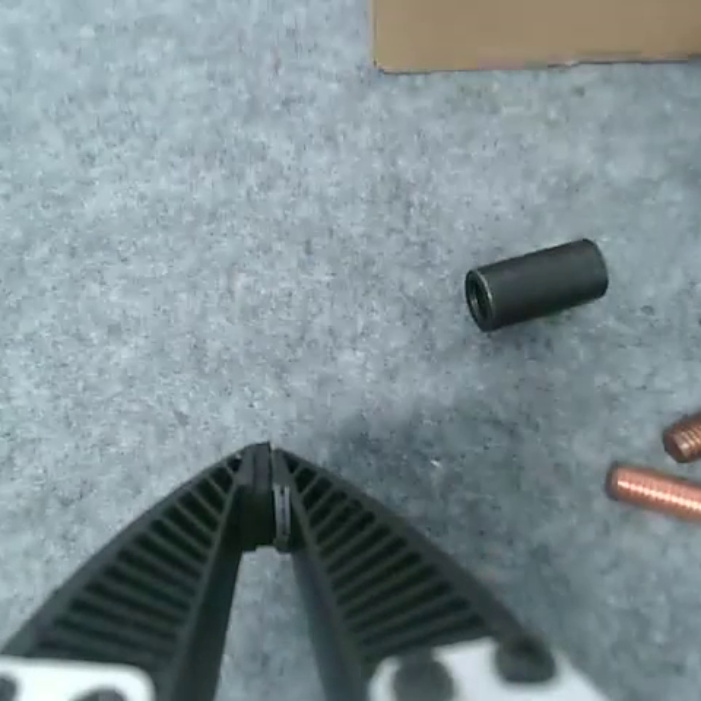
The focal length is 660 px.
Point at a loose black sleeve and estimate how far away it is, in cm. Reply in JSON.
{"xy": [538, 285], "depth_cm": 17.5}
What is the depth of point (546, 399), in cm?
17.8
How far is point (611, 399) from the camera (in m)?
0.18
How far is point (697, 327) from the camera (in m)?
0.18
